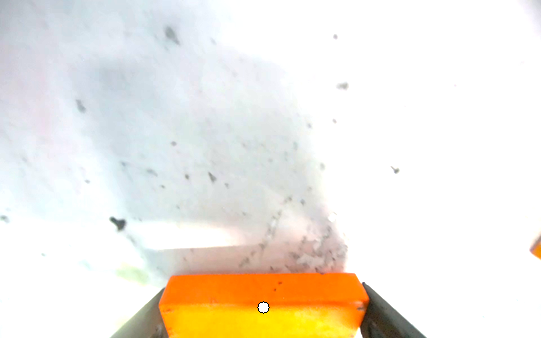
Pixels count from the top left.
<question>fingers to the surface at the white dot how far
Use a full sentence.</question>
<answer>From the end effector fingertips to the surface at the white dot it is 1.9 centimeters.</answer>
